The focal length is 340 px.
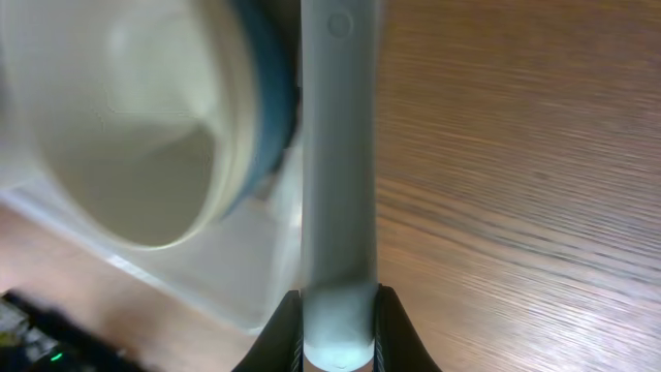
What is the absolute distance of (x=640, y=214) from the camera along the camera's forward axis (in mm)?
169

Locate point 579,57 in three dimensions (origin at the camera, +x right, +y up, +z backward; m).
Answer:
(0.122, 0.061, -0.160)

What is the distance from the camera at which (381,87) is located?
20.4 cm

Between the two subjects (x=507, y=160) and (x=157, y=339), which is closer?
(x=507, y=160)

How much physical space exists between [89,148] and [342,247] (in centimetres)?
22.5

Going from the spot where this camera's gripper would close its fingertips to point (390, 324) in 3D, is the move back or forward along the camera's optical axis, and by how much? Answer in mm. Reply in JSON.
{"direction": "back", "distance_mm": 23}

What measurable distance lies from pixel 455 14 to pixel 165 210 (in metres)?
0.20

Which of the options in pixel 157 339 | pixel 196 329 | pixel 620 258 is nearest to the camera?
pixel 620 258

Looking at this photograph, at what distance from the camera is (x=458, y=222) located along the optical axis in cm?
20.9

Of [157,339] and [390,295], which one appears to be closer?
[390,295]

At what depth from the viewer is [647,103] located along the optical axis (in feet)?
0.51

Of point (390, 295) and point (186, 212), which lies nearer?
point (390, 295)

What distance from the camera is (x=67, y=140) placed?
22.3 centimetres

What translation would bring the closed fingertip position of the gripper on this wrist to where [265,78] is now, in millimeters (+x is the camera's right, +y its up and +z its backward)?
(-30, 88, -71)

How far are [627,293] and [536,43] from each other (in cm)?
14.4

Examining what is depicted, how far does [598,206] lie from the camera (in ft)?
0.57

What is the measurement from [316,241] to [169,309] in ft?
1.19

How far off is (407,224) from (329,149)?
0.501ft

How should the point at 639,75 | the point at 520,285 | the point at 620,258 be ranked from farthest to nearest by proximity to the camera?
the point at 520,285
the point at 620,258
the point at 639,75

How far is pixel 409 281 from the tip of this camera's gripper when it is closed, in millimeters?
157

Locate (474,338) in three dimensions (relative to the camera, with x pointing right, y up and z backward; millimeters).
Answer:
(101, -106, -229)

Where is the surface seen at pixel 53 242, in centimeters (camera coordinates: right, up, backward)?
(-37.1, -7.8, -44.9)

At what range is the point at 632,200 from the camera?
168mm

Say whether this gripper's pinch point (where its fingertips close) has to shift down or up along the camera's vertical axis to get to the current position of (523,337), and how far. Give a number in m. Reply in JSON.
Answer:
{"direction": "down", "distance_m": 0.063}

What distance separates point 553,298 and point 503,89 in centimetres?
12.7

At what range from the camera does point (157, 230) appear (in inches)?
7.69

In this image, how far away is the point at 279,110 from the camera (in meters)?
0.18
